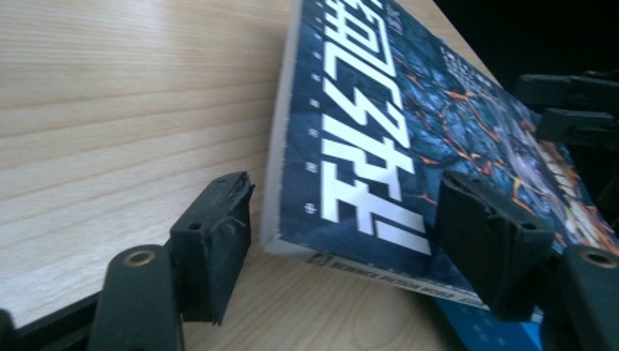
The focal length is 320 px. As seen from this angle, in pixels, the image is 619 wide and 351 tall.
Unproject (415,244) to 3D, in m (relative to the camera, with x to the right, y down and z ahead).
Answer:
(0.031, 0.020, 0.093)

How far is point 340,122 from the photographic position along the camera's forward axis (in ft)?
0.324

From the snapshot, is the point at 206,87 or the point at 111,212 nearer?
the point at 111,212

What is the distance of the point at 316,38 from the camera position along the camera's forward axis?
12.0 centimetres

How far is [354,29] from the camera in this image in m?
0.150

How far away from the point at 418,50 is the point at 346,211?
150 mm

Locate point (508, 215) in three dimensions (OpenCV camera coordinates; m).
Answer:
(0.044, 0.009, 0.069)

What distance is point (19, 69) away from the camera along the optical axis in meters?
0.110

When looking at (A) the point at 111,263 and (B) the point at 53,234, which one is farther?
(B) the point at 53,234

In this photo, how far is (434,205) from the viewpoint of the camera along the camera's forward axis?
0.102 m

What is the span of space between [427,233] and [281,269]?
0.215 feet

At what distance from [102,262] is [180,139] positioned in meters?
0.056

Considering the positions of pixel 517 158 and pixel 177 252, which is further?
pixel 517 158

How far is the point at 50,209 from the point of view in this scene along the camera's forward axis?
9.6cm

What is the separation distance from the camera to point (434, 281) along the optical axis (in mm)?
80

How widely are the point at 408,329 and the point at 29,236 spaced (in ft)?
0.498

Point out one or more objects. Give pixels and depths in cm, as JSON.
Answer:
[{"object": "magazine", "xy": [380, 110], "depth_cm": 12.6}]

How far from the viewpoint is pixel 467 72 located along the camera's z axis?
0.225 metres
